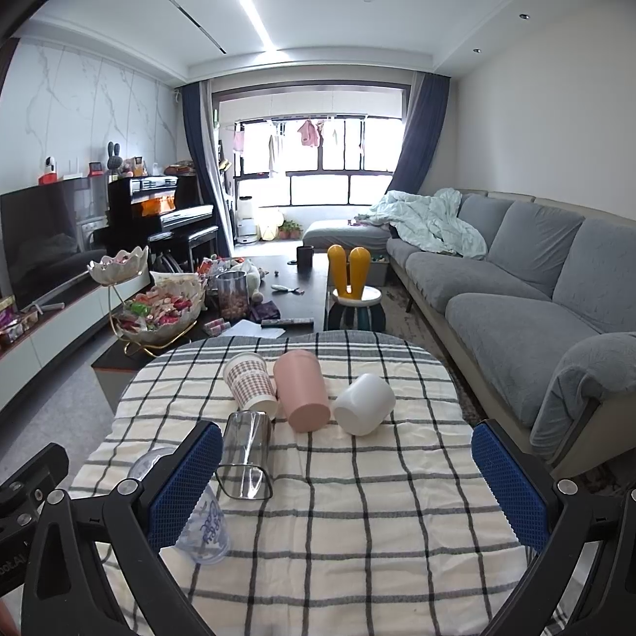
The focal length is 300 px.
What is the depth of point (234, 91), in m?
2.486
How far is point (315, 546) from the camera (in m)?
0.249
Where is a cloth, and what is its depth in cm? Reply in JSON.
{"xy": [428, 224], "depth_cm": 214.5}
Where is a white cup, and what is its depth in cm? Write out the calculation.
Location: (368, 400)
Edge pixels: (342, 427), (386, 382)
Apparent size = sqrt((386 - 342)**2 + (427 - 382)**2) = 63 px
Actual size ~ 8.3 cm
Distance from the camera = focal length * actual size / apparent size = 300 * 8.3 / 63 = 39.5 cm
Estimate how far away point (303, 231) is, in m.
4.591
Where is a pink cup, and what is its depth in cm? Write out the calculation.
Location: (303, 396)
Edge pixels: (278, 396), (325, 385)
Apparent size = sqrt((325 - 278)**2 + (396 - 385)**2) = 48 px
Actual size ~ 6.7 cm
Distance from the camera = focal length * actual size / apparent size = 300 * 6.7 / 48 = 41.9 cm
